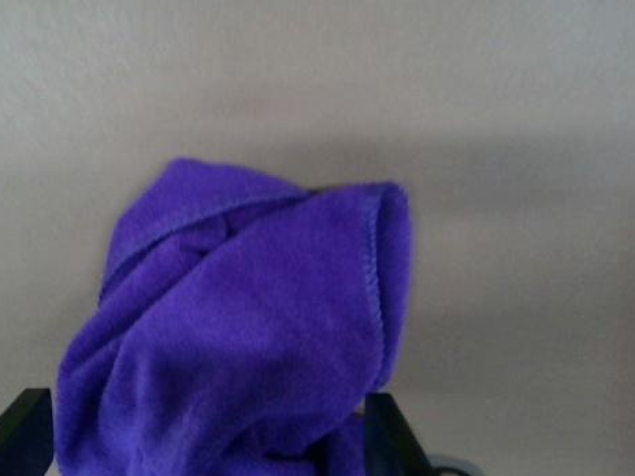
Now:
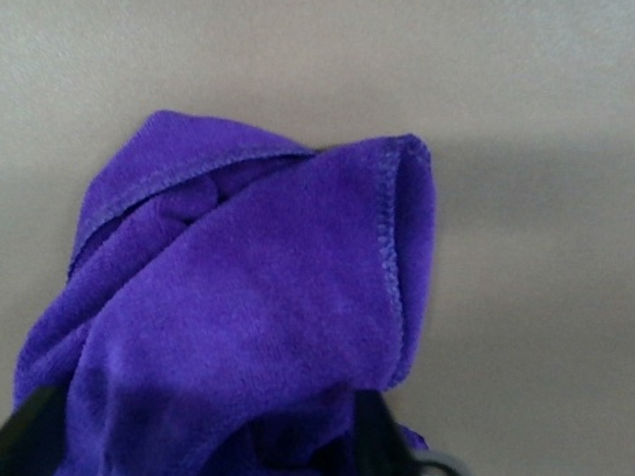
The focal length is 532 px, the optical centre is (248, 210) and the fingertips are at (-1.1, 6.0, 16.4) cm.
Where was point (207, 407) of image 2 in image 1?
[221, 410]
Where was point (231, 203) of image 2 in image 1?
[239, 237]
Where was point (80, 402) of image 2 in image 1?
[112, 405]
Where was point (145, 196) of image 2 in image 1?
[167, 233]
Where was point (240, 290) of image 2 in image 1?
[246, 312]
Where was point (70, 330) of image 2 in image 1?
[103, 344]
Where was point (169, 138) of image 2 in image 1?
[186, 183]
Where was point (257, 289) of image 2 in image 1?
[261, 311]
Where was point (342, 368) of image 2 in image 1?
[331, 377]
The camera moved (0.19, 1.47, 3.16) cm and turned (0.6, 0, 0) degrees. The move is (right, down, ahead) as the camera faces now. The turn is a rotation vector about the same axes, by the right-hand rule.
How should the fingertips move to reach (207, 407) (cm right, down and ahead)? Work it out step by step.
Match in image 1: (221, 410)
Lens distortion: small
Corrected for the turn = (221, 410) rotated by (-0.6, 0, 0) degrees = (221, 416)
Shift in x = 221 - 207 = 14 px
Pixels from centre = 221 - 248 = -27 px
Depth = (focal length * move right - pixels from centre * move ahead) / shift = (532 * 0.19 - (-27) * 3.16) / 14 = (101.08 - (-85.32)) / 14 = 186.4 / 14 = 13.3 cm
Right of the camera = (x - centre x) * depth / focal length = (207 - 248) * 13.3 / 532 = -1.0 cm
Down from the camera = (y - centre y) * depth / focal length = (407 - 210) * 13.3 / 532 = 4.9 cm
From the fingertips = (right, down, depth) - fingertips = (-1.0, 4.9, 13.3) - (-1.1, 6.0, 16.4) = (0.1, -1.1, -3.1) cm
Would closing now pinch that exact spot? maybe
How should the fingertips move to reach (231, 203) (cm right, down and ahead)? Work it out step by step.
Match in image 1: (239, 237)
Lens distortion: small
Corrected for the turn = (239, 237) rotated by (-0.6, 0, 0) degrees = (239, 243)
Shift in y = 243 - 203 = 40 px
Pixels from centre = 243 - 210 = 33 px
Depth = (focal length * move down - pixels from centre * move ahead) / shift = (532 * 1.47 - 33 * 3.16) / 40 = (782.04 - 104.28) / 40 = 677.76 / 40 = 16.9 cm
Right of the camera = (x - centre x) * depth / focal length = (231 - 248) * 16.9 / 532 = -0.5 cm
Down from the camera = (y - centre y) * depth / focal length = (203 - 210) * 16.9 / 532 = -0.2 cm
From the fingertips = (right, down, depth) - fingertips = (-0.5, -0.2, 16.9) - (-1.1, 6.0, 16.4) = (0.6, -6.2, 0.5) cm
Would closing now pinch that exact spot? no
